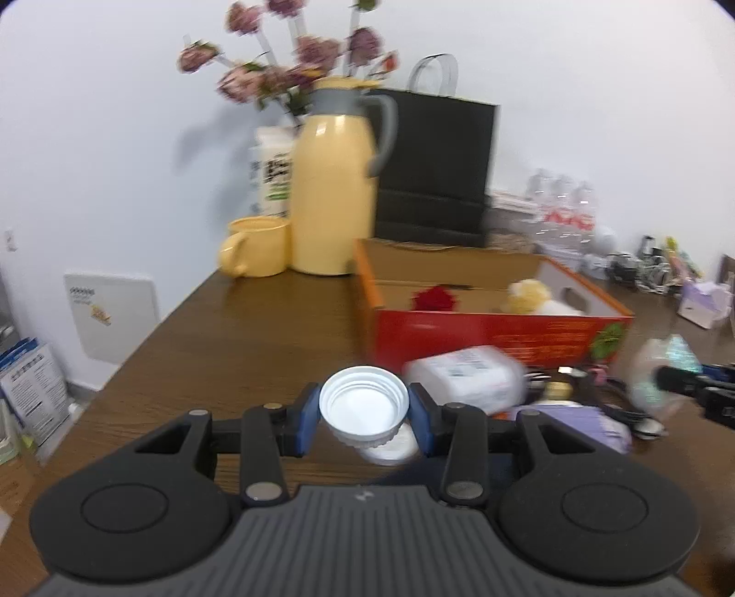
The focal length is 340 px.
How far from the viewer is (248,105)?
2.136 ft

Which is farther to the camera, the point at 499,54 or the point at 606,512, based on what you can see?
the point at 499,54

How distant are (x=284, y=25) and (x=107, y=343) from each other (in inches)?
43.56

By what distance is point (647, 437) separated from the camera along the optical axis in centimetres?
23.1

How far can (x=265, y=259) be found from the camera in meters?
0.507

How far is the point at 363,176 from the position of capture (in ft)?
1.600

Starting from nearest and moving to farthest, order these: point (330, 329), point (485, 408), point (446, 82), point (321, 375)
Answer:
point (485, 408) → point (321, 375) → point (330, 329) → point (446, 82)

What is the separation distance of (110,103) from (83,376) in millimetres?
1042

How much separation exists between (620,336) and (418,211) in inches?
16.87

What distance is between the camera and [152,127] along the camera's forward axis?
2.164 feet

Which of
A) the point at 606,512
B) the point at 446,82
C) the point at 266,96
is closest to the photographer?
the point at 606,512

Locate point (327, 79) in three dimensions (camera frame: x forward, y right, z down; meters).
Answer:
(0.434, -0.057, -0.342)

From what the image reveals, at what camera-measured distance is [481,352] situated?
0.951 feet

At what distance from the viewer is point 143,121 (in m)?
0.650

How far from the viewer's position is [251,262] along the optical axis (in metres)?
0.501

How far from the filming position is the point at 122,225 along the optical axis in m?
0.770

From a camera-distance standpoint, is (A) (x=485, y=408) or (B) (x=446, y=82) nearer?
(A) (x=485, y=408)

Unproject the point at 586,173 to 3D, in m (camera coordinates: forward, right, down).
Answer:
(0.676, 0.547, -0.330)

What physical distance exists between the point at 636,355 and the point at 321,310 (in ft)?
1.532

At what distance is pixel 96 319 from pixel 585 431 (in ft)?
4.198

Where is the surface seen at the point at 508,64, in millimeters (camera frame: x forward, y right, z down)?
(582, 321, -545)

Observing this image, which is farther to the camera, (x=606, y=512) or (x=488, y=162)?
(x=488, y=162)

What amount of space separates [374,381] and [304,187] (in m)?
0.414
